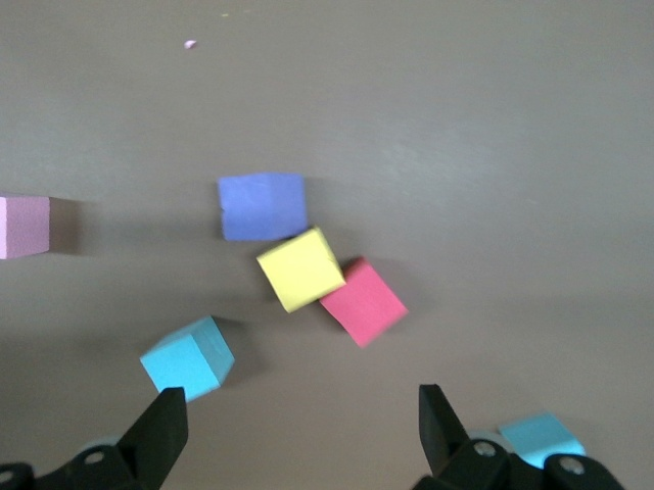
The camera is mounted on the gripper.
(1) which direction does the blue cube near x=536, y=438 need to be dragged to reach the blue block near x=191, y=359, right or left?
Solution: Left.
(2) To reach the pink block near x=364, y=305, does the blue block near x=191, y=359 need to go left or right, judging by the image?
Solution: Right.
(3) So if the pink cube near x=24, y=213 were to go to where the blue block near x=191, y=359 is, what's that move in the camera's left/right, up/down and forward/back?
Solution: 16.9cm to the right / 14.2cm down / 0.7cm back.
